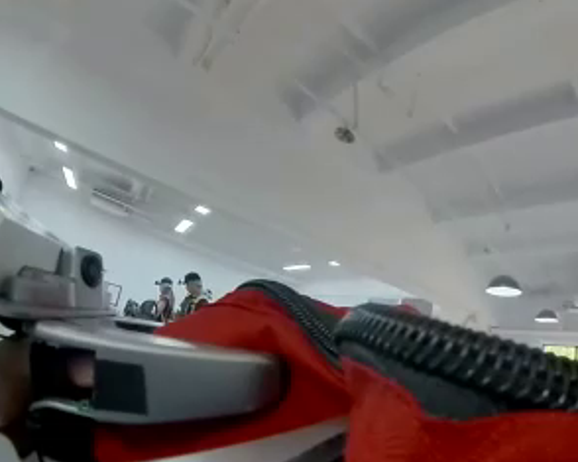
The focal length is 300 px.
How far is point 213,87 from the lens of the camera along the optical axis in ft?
11.151

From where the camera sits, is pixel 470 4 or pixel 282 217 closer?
pixel 470 4

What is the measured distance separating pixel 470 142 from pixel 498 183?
45.30 inches

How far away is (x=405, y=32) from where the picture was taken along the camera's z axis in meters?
2.343

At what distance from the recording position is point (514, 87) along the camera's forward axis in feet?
7.705

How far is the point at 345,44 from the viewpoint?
2708mm

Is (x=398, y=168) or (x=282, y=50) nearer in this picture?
(x=282, y=50)

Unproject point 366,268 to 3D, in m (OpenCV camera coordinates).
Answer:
(1.164, 0.568, 4.458)

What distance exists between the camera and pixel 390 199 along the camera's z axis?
15.029 feet

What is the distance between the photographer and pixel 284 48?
9.911ft

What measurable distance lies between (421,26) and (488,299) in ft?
21.227

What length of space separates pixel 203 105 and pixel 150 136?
0.652m

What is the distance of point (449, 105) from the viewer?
9.694 feet

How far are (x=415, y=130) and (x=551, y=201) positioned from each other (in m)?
2.288

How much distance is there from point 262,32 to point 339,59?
81.9cm

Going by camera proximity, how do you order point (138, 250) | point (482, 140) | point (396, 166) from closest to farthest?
point (482, 140)
point (396, 166)
point (138, 250)

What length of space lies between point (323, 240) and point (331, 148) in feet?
4.179

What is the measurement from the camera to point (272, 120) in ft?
12.266

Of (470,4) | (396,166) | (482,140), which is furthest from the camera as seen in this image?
(396,166)

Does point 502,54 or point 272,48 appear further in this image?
point 272,48

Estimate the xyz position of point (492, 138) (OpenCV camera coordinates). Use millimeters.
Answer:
(2261, -1177, 2867)

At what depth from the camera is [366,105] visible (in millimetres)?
3437

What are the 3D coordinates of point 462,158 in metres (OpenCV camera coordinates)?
(2.291, -1.079, 3.568)
